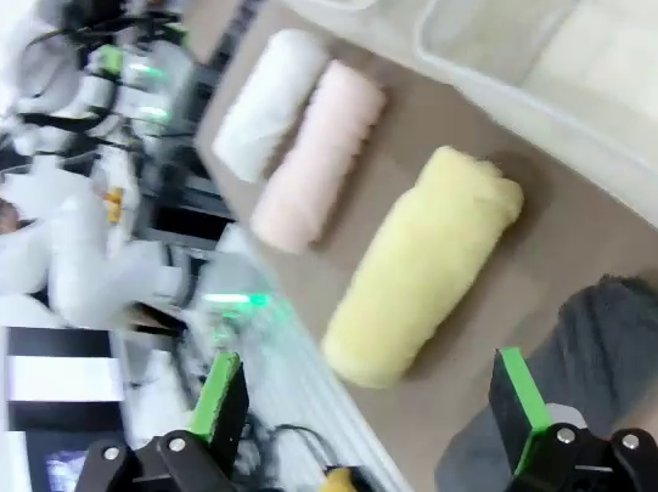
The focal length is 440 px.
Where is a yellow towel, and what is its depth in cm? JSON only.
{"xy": [433, 242], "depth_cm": 32.3}
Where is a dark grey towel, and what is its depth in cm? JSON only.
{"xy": [607, 350], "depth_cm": 22.2}
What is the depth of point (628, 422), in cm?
25.8
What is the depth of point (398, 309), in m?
0.340
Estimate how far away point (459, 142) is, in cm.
40.2
